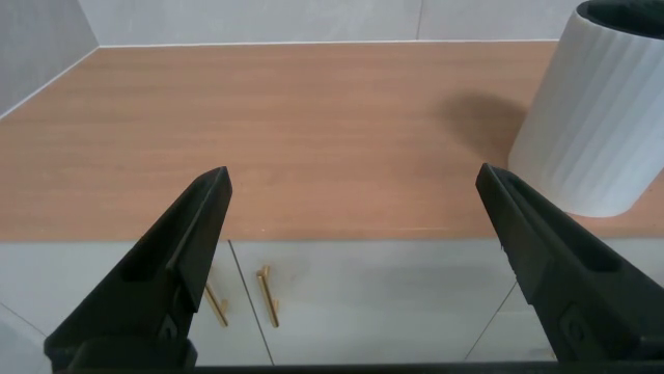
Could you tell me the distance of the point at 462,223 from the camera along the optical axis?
1.277 ft

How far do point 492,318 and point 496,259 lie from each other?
21.0 cm

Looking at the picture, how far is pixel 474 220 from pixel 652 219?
209 millimetres

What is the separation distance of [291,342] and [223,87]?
1.652 ft

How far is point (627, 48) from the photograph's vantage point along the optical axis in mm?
282

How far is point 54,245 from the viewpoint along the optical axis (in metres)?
0.39

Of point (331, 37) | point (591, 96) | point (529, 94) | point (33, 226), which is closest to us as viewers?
point (591, 96)

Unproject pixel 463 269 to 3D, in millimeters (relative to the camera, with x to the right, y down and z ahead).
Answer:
(181, 106, 455)

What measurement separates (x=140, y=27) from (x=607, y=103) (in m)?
0.92

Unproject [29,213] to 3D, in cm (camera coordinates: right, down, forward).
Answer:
(-37.4, 2.9, 42.1)

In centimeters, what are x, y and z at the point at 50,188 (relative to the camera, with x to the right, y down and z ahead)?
(-37.5, -0.3, 45.3)

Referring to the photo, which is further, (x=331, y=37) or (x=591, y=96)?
(x=331, y=37)

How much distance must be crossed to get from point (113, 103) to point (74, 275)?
33.0 cm

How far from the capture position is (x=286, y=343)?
25.48 inches

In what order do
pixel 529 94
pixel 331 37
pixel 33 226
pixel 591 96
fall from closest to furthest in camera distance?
pixel 591 96 < pixel 33 226 < pixel 529 94 < pixel 331 37

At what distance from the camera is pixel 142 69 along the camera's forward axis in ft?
2.40

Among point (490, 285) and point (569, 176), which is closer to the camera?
point (569, 176)

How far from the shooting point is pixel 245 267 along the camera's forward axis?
43.4cm

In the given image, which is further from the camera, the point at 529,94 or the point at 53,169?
the point at 529,94

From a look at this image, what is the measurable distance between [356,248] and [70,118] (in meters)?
0.55

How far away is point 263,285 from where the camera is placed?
0.45m

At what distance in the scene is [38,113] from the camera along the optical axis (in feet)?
1.97

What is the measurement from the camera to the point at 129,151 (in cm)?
50.8
